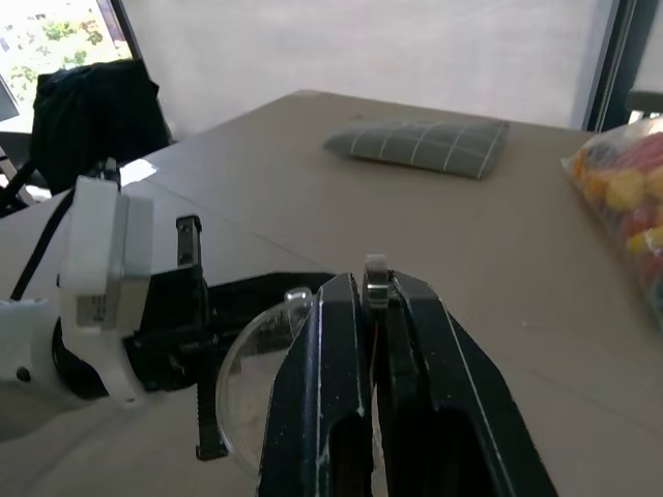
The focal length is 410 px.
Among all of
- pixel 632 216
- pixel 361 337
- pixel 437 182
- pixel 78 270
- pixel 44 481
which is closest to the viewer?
pixel 361 337

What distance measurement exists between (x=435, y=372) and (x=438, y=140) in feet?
1.527

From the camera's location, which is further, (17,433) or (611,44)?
(611,44)

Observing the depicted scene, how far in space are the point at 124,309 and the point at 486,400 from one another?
0.131 m

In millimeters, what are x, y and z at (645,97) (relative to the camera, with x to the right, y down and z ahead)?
(483, -227, 610)

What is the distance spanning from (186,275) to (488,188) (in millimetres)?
361

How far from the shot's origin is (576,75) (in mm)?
679

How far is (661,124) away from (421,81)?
1.827 feet

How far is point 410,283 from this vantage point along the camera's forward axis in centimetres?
8.5

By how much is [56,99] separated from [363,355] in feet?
4.125

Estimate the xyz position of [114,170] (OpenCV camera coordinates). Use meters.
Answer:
(-0.084, -0.031, 0.160)

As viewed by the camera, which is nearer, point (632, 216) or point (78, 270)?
point (78, 270)

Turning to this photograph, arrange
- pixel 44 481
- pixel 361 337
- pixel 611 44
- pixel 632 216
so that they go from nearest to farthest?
pixel 361 337, pixel 44 481, pixel 632 216, pixel 611 44

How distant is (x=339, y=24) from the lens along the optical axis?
0.916 m

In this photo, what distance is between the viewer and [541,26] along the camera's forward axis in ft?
2.230

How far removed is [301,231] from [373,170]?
14.7 cm

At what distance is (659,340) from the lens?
264 mm

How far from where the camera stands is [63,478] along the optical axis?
23.9 cm

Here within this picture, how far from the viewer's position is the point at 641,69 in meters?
0.606

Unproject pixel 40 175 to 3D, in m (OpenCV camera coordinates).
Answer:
(-0.812, -0.204, 1.140)

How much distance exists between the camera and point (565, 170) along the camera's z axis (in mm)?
436

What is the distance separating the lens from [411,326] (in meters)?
0.072

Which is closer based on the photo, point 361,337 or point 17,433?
point 361,337
